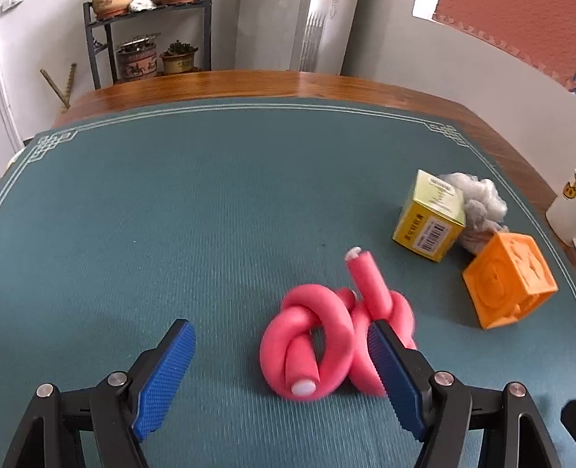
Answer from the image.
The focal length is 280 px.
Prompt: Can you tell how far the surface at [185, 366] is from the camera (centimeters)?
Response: It's 9.8 centimeters away.

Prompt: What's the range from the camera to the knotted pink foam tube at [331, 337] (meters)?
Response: 0.125 meters, roughly.

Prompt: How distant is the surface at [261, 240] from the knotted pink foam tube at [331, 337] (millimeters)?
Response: It comes to 94 millimeters.

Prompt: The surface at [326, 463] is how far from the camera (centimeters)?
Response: Approximately 10.4 centimeters.

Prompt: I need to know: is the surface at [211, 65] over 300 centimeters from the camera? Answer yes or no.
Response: no

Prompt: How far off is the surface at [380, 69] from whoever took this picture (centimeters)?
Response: It's about 102.0 centimeters away.

